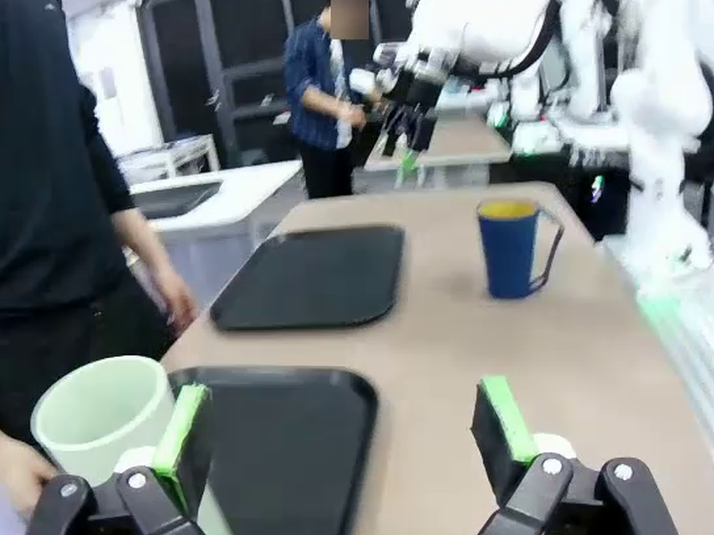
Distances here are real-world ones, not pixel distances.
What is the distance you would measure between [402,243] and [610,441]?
48.2 centimetres

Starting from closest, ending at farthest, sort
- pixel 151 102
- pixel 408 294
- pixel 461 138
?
pixel 408 294 → pixel 461 138 → pixel 151 102

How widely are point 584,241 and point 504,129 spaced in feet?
5.43

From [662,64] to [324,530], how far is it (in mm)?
856

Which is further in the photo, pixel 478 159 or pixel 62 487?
pixel 478 159

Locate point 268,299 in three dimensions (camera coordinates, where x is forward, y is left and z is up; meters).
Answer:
(0.662, 0.125, -0.046)

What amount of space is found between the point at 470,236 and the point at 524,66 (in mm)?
295

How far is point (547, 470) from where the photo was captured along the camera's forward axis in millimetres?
93

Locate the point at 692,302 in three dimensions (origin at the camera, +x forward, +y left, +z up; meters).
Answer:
(0.726, -0.621, -0.066)

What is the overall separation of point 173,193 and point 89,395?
4.062ft

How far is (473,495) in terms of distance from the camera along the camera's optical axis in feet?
1.08

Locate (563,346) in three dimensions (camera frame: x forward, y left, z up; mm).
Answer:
(477, -224, -86)

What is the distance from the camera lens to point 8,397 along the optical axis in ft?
1.50

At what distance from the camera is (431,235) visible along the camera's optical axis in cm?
80.7

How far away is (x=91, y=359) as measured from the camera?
53.0 cm

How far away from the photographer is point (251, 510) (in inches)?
13.32

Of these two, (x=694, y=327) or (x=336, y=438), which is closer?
(x=336, y=438)

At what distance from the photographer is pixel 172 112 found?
471.1 centimetres

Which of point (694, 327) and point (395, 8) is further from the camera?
point (395, 8)

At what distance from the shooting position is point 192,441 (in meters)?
0.11

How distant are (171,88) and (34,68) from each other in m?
4.77

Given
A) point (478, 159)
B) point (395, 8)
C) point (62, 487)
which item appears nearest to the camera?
point (62, 487)

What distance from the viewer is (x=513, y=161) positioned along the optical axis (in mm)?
1788
